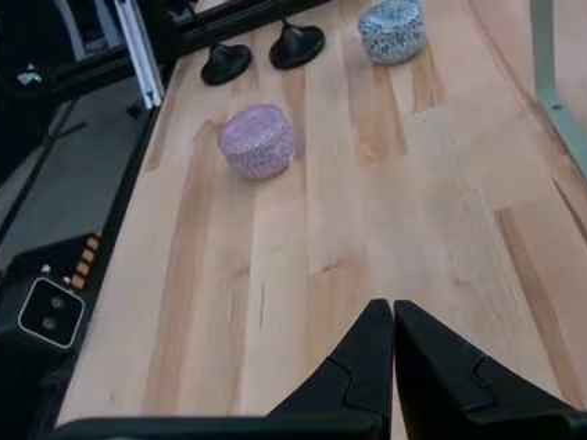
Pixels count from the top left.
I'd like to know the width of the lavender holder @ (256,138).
6.0 cm.
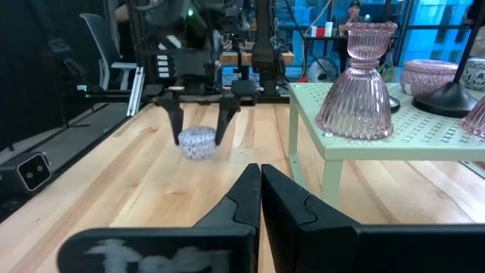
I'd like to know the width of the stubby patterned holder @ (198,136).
5.4 cm.
